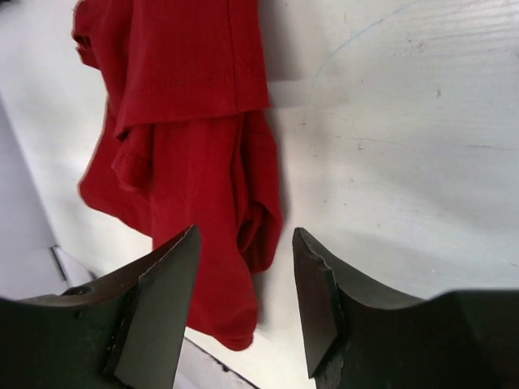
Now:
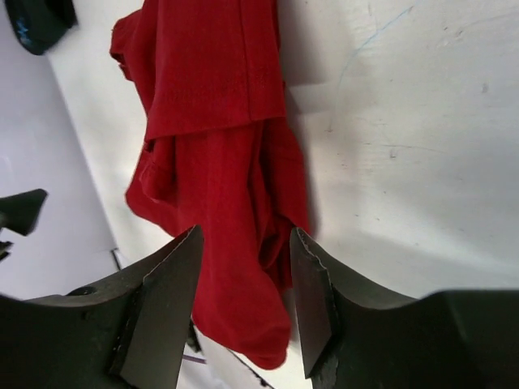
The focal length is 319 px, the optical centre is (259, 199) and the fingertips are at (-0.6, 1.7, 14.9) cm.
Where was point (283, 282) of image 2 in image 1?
[253, 265]
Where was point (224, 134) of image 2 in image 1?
[207, 123]
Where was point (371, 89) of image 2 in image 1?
[343, 88]
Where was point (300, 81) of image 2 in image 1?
[276, 77]
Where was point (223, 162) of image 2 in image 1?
[206, 150]
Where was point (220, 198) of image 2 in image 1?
[202, 186]
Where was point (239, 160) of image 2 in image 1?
[222, 149]
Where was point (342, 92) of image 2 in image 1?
[316, 90]
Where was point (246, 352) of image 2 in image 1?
[218, 335]
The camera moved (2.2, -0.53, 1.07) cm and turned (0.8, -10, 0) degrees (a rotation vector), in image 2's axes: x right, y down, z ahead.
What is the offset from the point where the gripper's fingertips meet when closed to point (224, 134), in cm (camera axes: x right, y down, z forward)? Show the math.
In image 1: (207, 123)
Lens distortion: small
Corrected for the turn = (207, 123) rotated by (-0.8, 10, 0) degrees = (263, 129)
Disparity in x = 263 - 224 = 39 px
Pixels from centre = 263 - 259 = 4 px
Depth = (focal length × move right - pixels from centre × move ahead) / disparity = (319 × 2.2 - 4 × 1.07) / 39 = (701.8 - 4.28) / 39 = 697.52 / 39 = 17.9 cm
Right of the camera = (x - centre x) × depth / focal length = (224 - 259) × 17.9 / 319 = -2.0 cm
Down from the camera = (y - centre y) × depth / focal length = (134 - 199) × 17.9 / 319 = -3.6 cm
Offset = (right, down, depth) - fingertips = (-2.0, -3.6, 17.9) - (-0.6, 1.7, 14.9) = (-1.4, -5.3, 3.0) cm
Between the fingers? no
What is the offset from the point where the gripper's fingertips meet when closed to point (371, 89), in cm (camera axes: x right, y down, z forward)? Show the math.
In image 1: (343, 88)
Lens distortion: small
Corrected for the turn = (343, 88) rotated by (-0.8, 10, 0) degrees = (405, 86)
Disparity in x = 405 - 371 = 34 px
Pixels from centre = 405 - 259 = 146 px
Depth = (focal length × move right - pixels from centre × move ahead) / disparity = (319 × 2.2 - 146 × 1.07) / 34 = (701.8 - 156.22) / 34 = 545.58 / 34 = 16.0 cm
Right of the camera = (x - centre x) × depth / focal length = (371 - 259) × 16.0 / 319 = 5.6 cm
Down from the camera = (y - centre y) × depth / focal length = (89 - 199) × 16.0 / 319 = -5.5 cm
Offset = (right, down, depth) - fingertips = (5.6, -5.5, 16.0) - (-0.6, 1.7, 14.9) = (6.2, -7.2, 1.1) cm
Between the fingers? no
